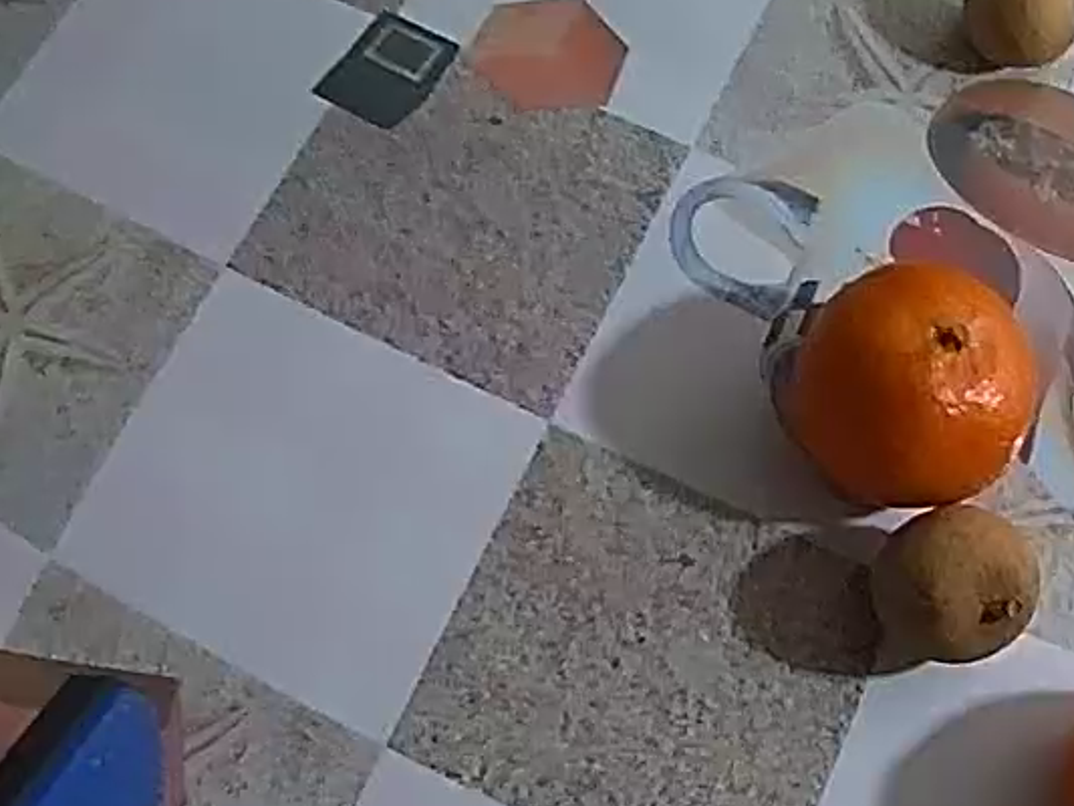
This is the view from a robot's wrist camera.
Input: The orange at pixel x=907, y=389 less wide than 7 cm? Reply YES or NO.
Output: YES
Input: the depth at the orange at pixel x=907, y=389?
Output: Around 18.6 cm
